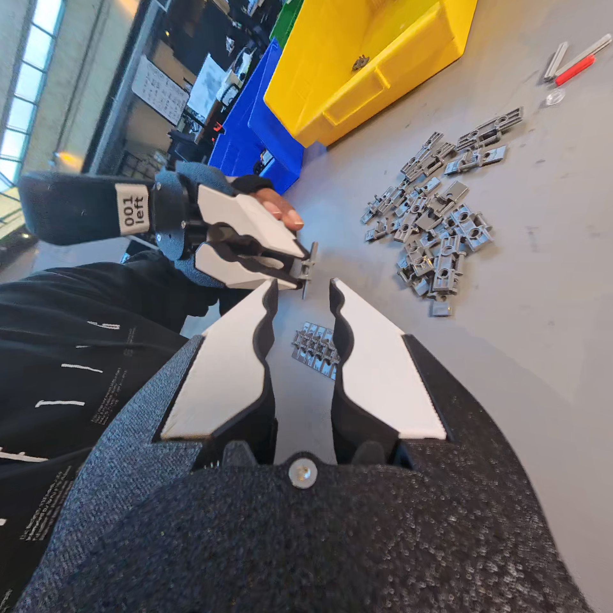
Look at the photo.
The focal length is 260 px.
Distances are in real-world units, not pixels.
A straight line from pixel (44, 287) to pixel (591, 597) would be forty-nine centimetres long.
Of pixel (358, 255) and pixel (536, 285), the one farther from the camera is pixel (358, 255).
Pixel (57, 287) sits thirty-three centimetres from the camera.
